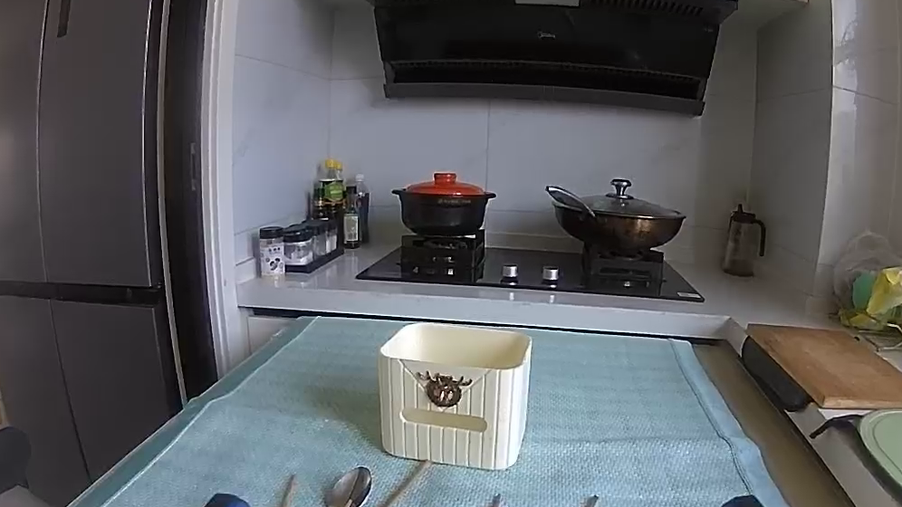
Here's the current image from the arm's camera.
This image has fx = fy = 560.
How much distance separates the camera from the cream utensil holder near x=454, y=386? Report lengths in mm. 587 mm
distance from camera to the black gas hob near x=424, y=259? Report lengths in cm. 129.4 cm
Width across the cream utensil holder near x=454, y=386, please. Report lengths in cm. 16.1 cm
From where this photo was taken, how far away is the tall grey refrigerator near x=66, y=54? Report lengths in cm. 93.7 cm
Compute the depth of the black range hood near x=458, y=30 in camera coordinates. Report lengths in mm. 1272 mm
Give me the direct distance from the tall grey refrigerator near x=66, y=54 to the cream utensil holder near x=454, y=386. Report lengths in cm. 126.8 cm
